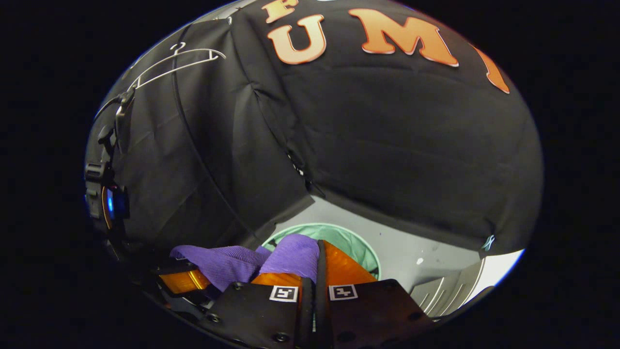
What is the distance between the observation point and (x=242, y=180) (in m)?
0.96

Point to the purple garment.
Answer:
(292, 251)

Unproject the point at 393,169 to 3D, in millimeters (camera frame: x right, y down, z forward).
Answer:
(416, -51, 702)

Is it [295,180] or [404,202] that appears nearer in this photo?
[404,202]

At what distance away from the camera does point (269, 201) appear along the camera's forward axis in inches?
44.91

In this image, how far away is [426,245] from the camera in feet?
2.21

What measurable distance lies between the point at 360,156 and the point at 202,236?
109.4cm

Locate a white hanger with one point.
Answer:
[175,63]

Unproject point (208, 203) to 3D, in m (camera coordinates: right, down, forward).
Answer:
(-0.607, 0.170, 0.757)

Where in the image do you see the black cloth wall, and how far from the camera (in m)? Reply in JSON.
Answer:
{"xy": [387, 126], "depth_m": 0.572}

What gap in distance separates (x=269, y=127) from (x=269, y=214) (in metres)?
0.75

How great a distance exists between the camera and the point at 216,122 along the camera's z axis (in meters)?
0.73

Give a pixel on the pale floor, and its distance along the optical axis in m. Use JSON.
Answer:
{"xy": [426, 251], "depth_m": 0.641}

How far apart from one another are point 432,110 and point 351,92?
13.66 inches

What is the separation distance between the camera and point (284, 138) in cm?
103.0

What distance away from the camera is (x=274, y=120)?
93.2 cm

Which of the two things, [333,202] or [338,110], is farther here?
[333,202]

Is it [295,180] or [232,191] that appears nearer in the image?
[232,191]

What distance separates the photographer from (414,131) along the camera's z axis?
19.93 inches

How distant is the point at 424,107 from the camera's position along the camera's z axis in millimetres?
408

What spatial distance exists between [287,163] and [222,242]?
0.82 metres
